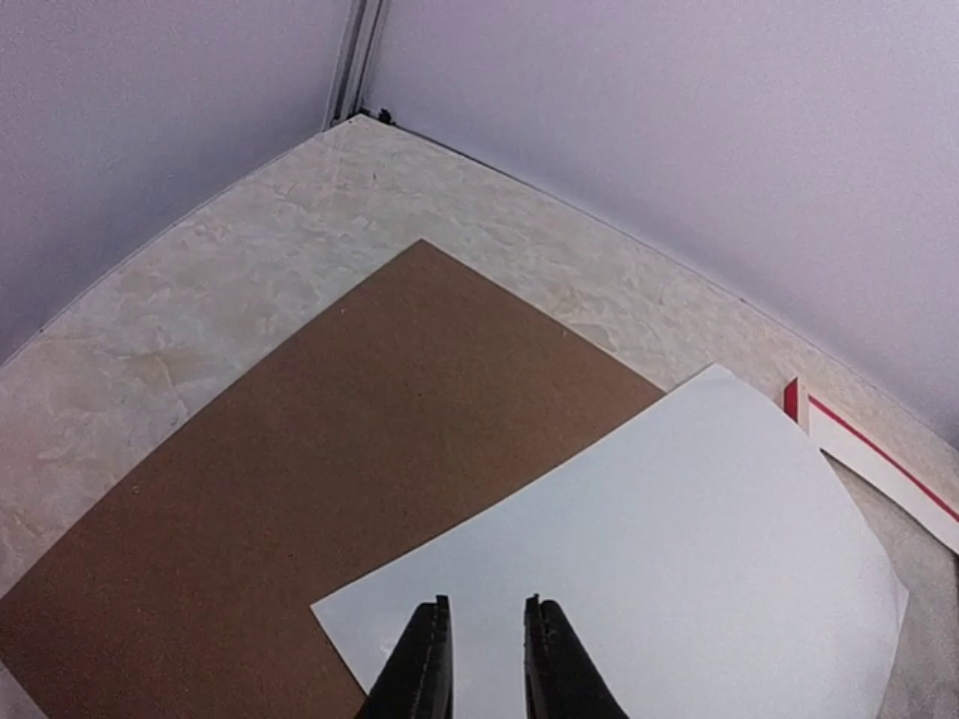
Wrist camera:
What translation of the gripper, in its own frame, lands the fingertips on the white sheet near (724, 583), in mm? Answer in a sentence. In the gripper's frame, the offset from the fingertips to the white sheet near (724, 583) is 158 mm to the right, 175 mm down and 142 mm forward.
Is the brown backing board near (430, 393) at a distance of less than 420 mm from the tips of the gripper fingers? Yes
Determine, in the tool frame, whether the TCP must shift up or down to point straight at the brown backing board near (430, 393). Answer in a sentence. To aim directly at the brown backing board near (430, 393), the end effector must shift, in its own frame, down.
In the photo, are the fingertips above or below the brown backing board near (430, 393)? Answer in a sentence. The fingertips appear below the brown backing board near (430, 393) in the photo.
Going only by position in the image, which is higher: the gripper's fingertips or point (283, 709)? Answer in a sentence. The gripper's fingertips are higher in the image.
